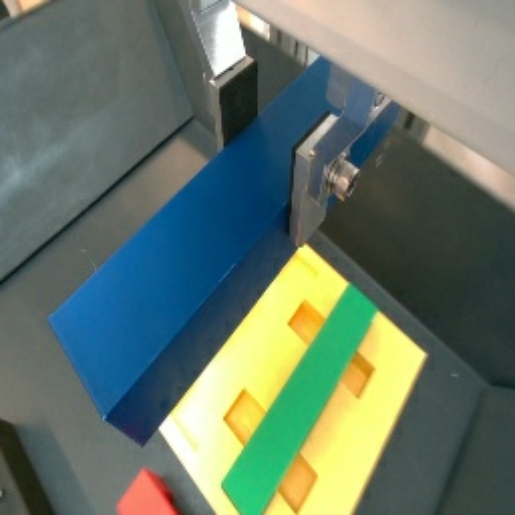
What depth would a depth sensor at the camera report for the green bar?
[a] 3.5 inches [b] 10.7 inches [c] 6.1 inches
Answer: [b]
